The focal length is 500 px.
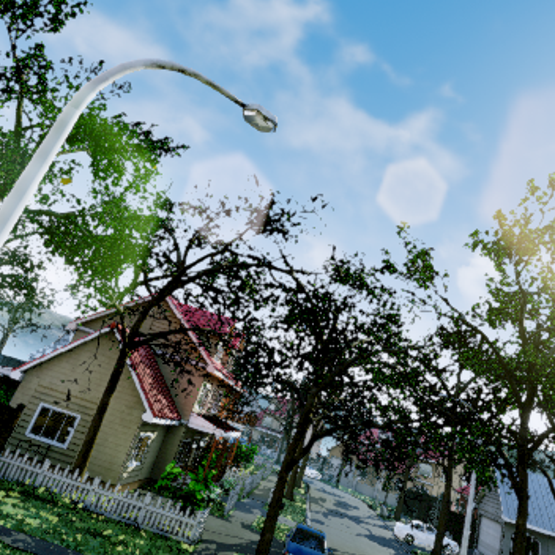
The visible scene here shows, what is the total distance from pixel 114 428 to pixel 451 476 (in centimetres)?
2060

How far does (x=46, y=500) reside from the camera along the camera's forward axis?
2018 centimetres

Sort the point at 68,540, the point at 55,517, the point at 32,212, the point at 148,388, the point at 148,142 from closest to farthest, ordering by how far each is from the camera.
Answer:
the point at 68,540
the point at 55,517
the point at 148,388
the point at 32,212
the point at 148,142

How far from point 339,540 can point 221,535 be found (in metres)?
11.2

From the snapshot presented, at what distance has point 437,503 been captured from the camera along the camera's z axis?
47.6 metres

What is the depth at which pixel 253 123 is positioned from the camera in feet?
24.0

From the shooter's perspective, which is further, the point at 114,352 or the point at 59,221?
the point at 59,221

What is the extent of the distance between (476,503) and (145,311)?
108 ft

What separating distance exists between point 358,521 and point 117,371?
93.9 ft

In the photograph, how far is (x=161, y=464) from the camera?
29343 mm

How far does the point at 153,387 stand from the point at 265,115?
22.0m

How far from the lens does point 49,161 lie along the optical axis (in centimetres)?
573

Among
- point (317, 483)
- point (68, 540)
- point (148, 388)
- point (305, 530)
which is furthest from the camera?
point (317, 483)

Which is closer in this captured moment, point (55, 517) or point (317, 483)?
point (55, 517)

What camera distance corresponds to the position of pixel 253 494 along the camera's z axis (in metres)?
38.9

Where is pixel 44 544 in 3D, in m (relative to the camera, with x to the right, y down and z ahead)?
(-6.22, 7.08, 16.16)

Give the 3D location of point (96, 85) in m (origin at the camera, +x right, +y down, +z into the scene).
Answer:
(-2.12, -2.33, 5.99)

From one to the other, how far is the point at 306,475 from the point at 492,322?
55.6 metres

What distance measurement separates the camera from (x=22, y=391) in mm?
25784

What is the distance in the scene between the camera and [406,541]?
38.6 m

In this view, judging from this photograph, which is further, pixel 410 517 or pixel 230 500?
pixel 410 517

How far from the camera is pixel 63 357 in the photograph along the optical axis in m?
26.1

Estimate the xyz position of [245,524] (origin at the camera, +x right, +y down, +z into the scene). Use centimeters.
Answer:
(-131, 1170, 2747)
